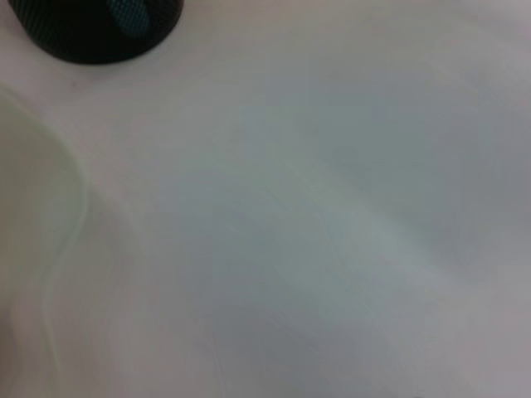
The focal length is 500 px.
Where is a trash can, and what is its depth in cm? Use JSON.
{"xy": [80, 31], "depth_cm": 21.5}
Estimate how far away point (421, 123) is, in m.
0.24
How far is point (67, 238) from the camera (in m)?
0.21
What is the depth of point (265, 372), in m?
0.20
